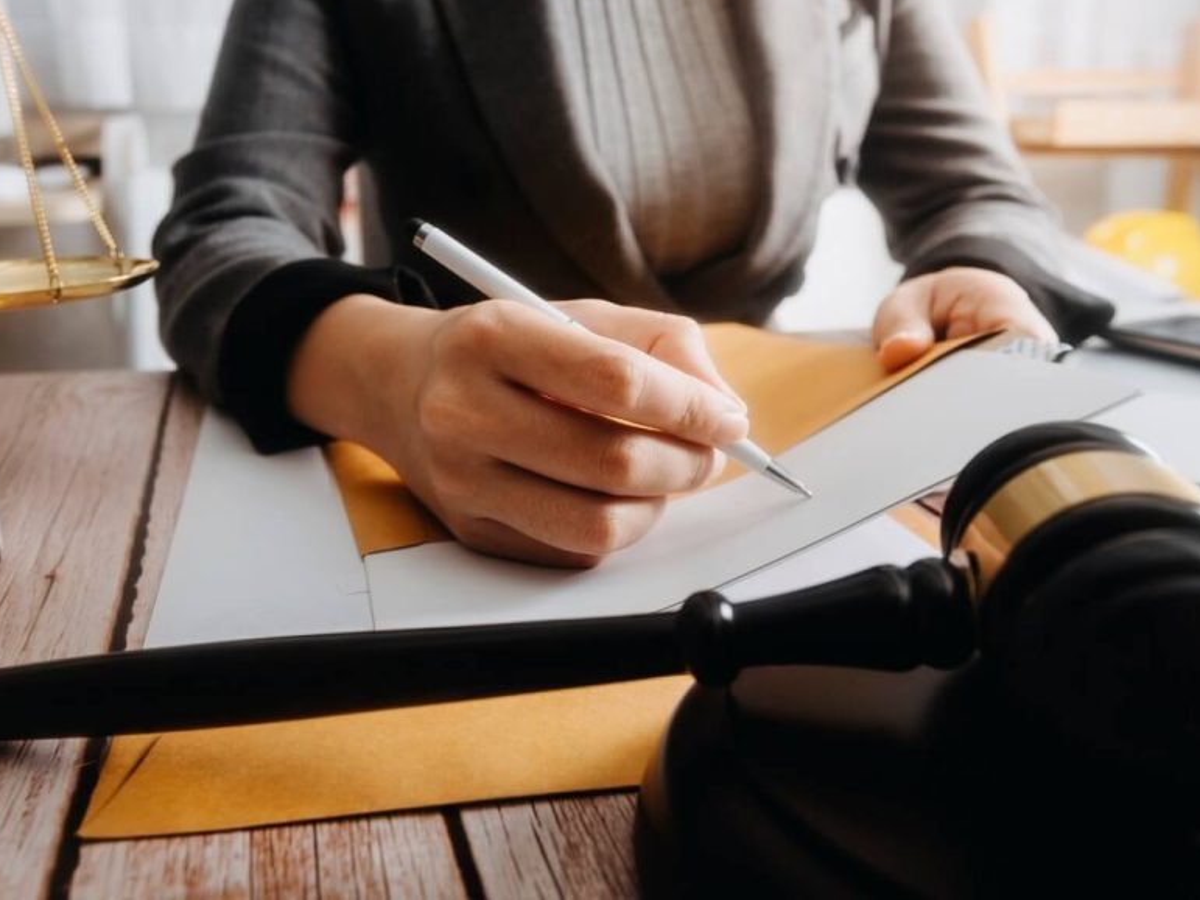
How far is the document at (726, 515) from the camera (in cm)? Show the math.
Endpoints: (377, 627), (1104, 375)
Real size ≈ 26.0 cm
Size in the image = √((1104 − 377)² + (627 − 375)²) = 769 px
Focal length ≈ 1060 px
Depth = focal length × real size / size in the image = 1060 × 26.0 / 769 = 35.8 cm
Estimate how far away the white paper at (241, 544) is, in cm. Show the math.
Endpoints: (210, 413), (210, 643)
Real size ≈ 8.2 cm
Size in the image = 643 − 413 = 230 px
Depth = focal length × real size / size in the image = 1060 × 8.2 / 230 = 37.8 cm
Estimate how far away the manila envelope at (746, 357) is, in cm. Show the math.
Endpoints: (342, 506), (995, 336)
Real size ≈ 31.0 cm
Size in the image = √((995 − 342)² + (506 − 336)²) = 675 px
Depth = focal length × real size / size in the image = 1060 × 31.0 / 675 = 48.7 cm
